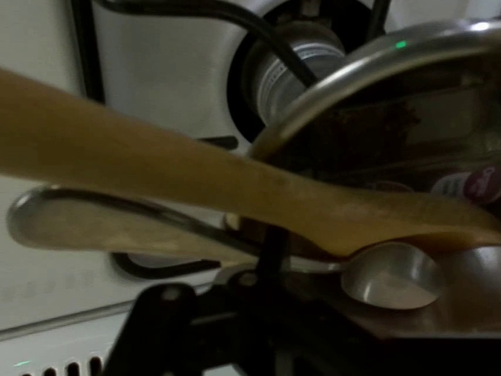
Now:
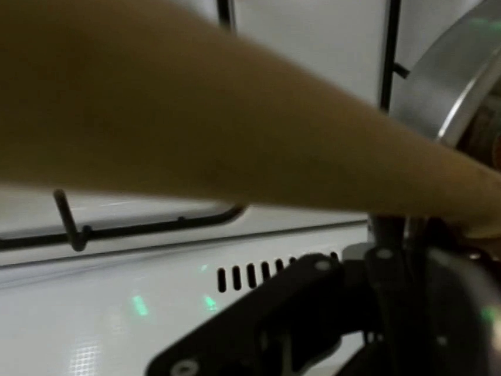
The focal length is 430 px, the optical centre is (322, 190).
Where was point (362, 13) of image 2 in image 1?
[8, 35]
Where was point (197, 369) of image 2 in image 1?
on the gripper
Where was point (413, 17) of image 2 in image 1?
[129, 39]
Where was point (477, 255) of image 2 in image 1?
on the gripper
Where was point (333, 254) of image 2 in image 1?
[49, 370]
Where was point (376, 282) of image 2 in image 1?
on the gripper
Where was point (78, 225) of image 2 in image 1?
out of view
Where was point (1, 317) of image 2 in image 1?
out of view
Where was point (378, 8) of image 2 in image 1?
[42, 29]
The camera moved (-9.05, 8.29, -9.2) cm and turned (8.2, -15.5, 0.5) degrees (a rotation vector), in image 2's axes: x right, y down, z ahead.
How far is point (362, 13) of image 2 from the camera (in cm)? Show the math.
In image 1: (8, 35)
Lens distortion: small
With the camera's turn undone = (8, 35) rotated by (-8.2, 15.5, -0.5) degrees = (167, 119)
Parallax in x = 167 − 362 = -195 px
Pixels from centre = 167 − 322 = -155 px
Depth = (focal length × move right − pixels from centre × move ahead) ÷ parallax = (430 × (-9.05) − (-155) × (-9.2)) ÷ (-195) = (-3891.5 − 1426) ÷ (-195) = -5317.5 ÷ (-195) = 27.3 cm
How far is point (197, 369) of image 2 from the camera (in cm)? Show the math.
In image 1: it moves with the camera, so can't triangulate
Depth ≈ 8.3 cm
